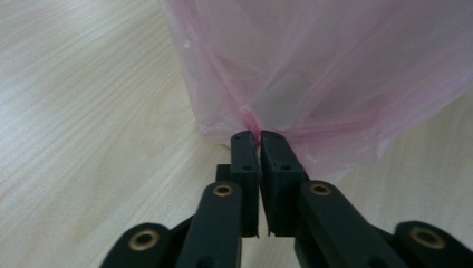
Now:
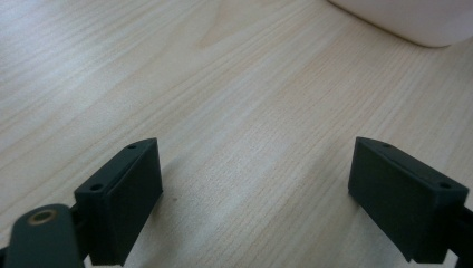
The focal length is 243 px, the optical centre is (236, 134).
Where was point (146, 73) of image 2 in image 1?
out of view
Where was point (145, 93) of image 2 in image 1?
out of view
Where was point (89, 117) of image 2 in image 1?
out of view
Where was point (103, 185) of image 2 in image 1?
on the gripper
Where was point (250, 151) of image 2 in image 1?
out of view
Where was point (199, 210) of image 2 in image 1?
out of view
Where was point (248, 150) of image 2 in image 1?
out of view
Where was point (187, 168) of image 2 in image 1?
out of view
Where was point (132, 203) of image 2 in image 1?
on the gripper
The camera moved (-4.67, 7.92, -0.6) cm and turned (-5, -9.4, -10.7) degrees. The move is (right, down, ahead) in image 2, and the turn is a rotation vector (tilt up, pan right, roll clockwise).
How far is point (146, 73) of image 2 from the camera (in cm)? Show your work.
Same point in image 1: out of view, so can't triangulate
Estimated depth ≈ 13.3 cm
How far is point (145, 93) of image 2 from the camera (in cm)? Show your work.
Same point in image 1: out of view, so can't triangulate
Estimated depth ≈ 12.7 cm
